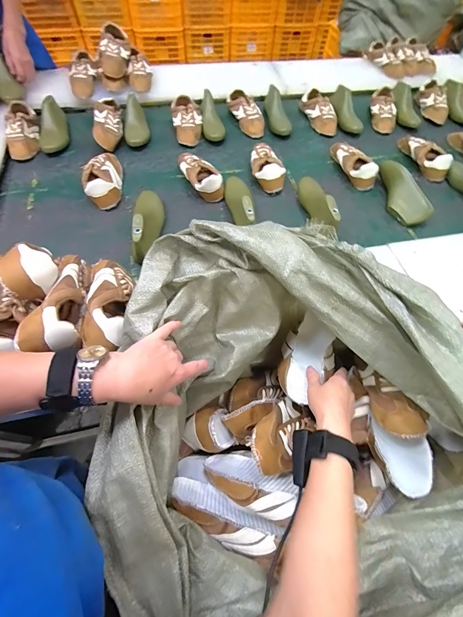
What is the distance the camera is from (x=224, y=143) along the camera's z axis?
1.048 meters

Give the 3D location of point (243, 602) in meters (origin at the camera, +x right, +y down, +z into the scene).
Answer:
(0.014, 0.357, 0.348)

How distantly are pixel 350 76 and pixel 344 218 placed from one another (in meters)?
0.852

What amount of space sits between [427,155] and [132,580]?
4.256 feet

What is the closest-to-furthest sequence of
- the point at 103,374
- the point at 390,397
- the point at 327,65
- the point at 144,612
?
the point at 103,374 → the point at 144,612 → the point at 390,397 → the point at 327,65

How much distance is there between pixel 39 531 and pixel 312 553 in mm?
234

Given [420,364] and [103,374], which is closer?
[103,374]

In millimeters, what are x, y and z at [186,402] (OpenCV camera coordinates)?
(-74, 152, 465)

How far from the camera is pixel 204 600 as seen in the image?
1.153 ft

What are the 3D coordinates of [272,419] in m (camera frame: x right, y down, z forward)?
(0.064, 0.176, 0.454)

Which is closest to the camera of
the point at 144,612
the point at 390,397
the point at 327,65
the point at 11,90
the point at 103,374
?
the point at 103,374

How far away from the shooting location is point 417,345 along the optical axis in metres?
0.339

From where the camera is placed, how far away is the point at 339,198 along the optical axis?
36.35 inches

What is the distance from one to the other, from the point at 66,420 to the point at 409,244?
1316 mm

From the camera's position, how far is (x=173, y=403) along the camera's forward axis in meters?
0.387

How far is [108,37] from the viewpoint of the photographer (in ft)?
3.362

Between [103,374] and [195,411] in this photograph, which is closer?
[103,374]

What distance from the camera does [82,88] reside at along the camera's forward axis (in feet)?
3.455

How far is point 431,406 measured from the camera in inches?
15.42

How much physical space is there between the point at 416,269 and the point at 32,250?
2.710 ft

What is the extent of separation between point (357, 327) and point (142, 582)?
402mm

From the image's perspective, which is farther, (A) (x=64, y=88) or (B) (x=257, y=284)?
(A) (x=64, y=88)

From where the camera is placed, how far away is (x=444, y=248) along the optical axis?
0.751 metres
